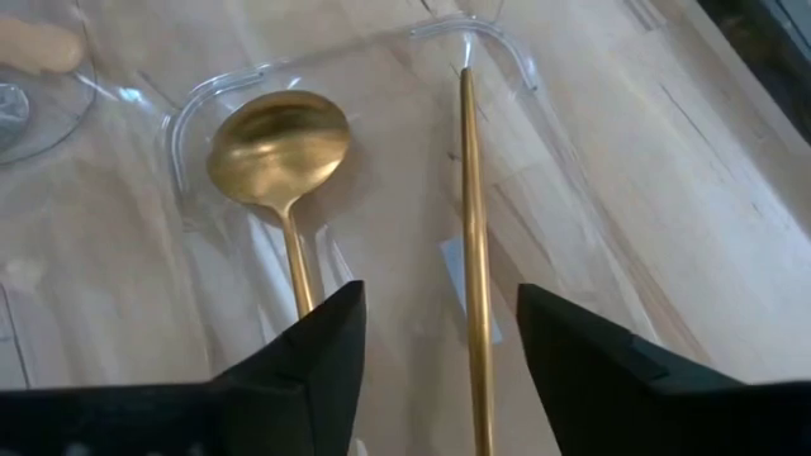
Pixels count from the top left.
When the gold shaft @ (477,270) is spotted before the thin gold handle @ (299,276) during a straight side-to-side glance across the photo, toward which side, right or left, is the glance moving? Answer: left
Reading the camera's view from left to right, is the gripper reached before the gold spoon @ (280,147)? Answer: no
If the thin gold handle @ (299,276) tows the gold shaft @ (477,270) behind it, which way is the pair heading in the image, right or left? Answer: left
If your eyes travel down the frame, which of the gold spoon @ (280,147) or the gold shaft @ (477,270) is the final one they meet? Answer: the gold shaft
